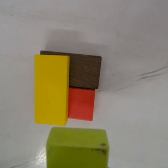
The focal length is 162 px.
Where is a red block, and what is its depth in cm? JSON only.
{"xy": [80, 104], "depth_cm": 16.1}
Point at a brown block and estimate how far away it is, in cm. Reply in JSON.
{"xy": [85, 71], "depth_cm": 15.5}
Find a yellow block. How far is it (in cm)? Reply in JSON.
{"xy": [50, 89], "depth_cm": 14.7}
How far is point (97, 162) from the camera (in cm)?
7.4
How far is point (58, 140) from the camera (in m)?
0.077
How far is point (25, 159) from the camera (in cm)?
19.5
